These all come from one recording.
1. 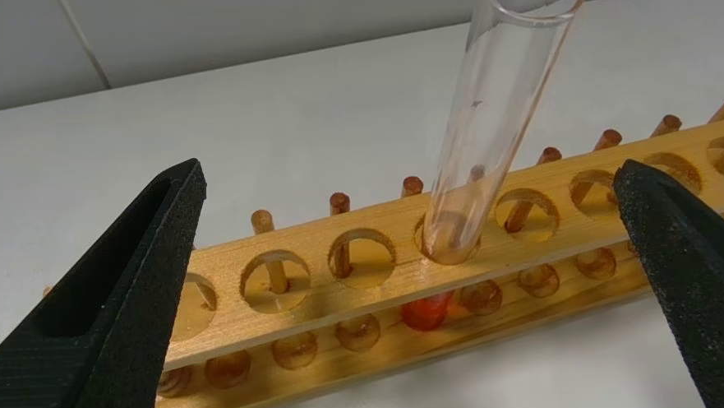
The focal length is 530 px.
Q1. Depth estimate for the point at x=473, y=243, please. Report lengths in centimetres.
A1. 16.4 cm

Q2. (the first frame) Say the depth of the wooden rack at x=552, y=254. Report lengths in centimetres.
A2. 17.8 cm

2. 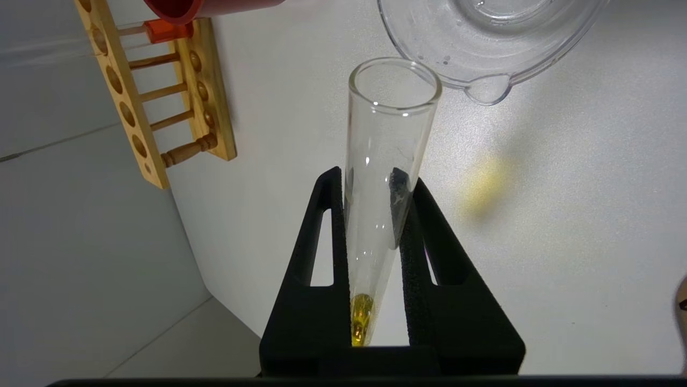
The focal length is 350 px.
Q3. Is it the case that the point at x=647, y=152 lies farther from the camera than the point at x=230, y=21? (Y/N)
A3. N

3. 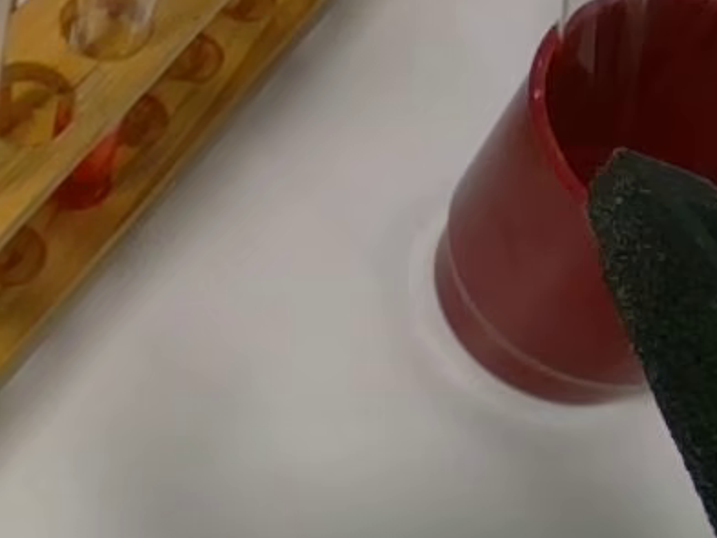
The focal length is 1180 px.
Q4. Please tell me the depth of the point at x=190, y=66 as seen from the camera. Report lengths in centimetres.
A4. 36.3 cm

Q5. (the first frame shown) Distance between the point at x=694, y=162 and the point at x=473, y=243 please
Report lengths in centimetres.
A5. 9.8 cm

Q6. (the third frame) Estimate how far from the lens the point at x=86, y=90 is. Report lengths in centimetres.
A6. 25.7 cm

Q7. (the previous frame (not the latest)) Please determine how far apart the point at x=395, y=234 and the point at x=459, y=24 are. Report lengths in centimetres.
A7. 11.9 cm

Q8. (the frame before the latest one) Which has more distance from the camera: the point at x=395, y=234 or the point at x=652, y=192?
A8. the point at x=652, y=192

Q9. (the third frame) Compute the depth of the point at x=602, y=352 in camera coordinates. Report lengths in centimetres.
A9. 31.8 cm

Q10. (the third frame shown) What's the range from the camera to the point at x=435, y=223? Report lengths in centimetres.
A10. 37.0 cm

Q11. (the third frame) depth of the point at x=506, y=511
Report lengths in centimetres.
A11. 33.4 cm

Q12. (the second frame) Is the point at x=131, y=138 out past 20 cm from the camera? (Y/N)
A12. Y

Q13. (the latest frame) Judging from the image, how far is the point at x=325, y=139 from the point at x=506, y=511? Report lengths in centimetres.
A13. 12.1 cm

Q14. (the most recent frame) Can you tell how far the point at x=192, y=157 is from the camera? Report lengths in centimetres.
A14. 35.5 cm

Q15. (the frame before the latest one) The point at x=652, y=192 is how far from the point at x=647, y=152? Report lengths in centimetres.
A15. 2.0 cm

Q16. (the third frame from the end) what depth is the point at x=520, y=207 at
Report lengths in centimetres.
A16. 20.2 cm

